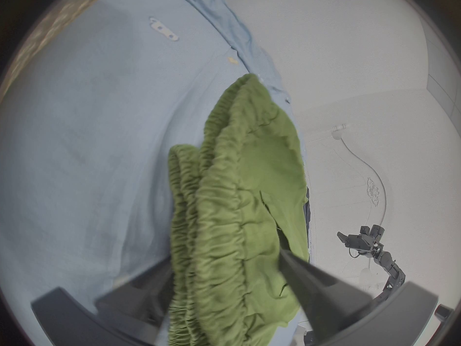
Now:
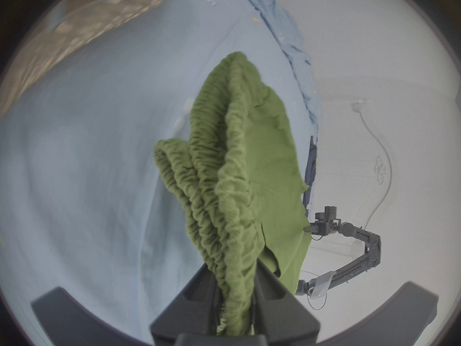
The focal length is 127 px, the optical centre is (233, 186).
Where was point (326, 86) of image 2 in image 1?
[303, 119]
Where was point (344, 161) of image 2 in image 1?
[335, 192]
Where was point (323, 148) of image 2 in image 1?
[312, 184]
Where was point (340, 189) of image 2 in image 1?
[337, 221]
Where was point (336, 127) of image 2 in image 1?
[321, 159]
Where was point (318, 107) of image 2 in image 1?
[302, 145]
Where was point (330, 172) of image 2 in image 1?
[323, 206]
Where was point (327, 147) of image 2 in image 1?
[316, 182]
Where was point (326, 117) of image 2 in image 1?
[310, 151]
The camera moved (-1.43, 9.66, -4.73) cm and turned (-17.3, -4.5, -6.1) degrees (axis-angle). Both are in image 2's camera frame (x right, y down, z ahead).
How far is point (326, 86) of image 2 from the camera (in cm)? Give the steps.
Same point in image 1: (303, 119)
Lens distortion: too large to triangulate
Depth by eye ~ 103.1 cm
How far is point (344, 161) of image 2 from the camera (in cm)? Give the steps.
Same point in image 1: (335, 192)
Lens distortion: too large to triangulate
Depth by eye ~ 81.4 cm
